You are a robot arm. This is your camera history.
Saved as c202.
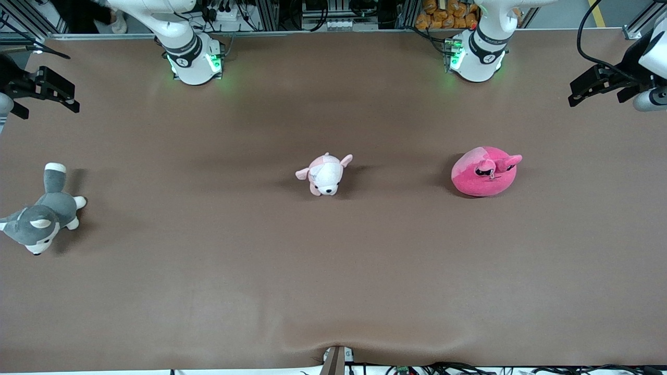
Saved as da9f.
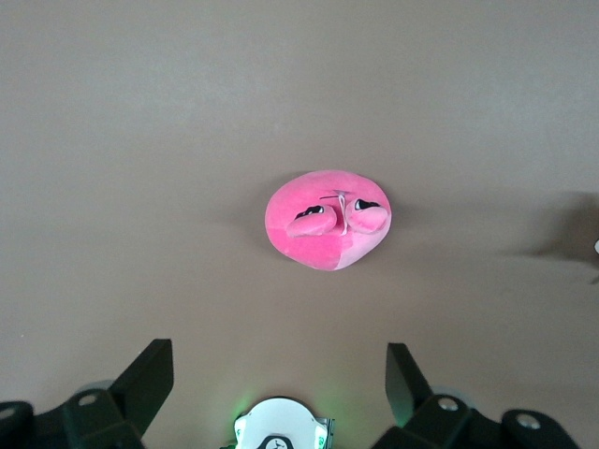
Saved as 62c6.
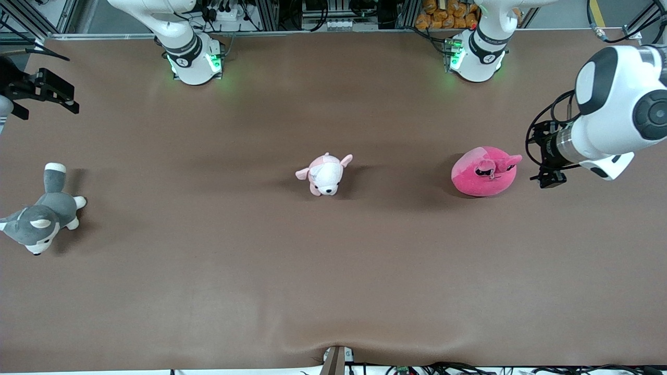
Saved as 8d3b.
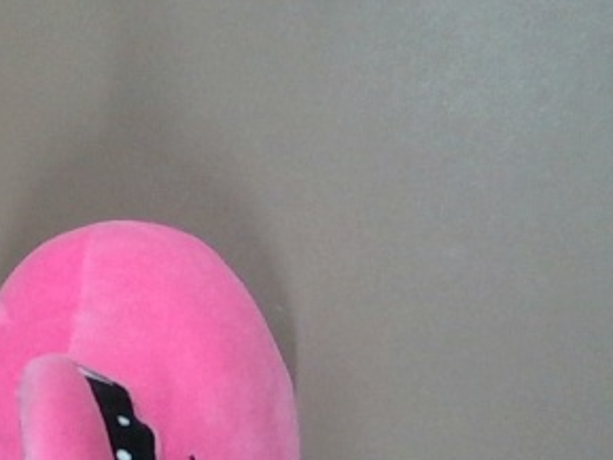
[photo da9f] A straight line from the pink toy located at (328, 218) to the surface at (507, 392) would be 21.2 inches long.
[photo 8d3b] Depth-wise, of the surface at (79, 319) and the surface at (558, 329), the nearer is the surface at (79, 319).
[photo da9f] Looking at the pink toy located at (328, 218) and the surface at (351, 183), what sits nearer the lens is the pink toy located at (328, 218).
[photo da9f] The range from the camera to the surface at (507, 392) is 26.7 inches.
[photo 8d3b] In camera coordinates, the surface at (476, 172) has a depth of 15.7 inches.
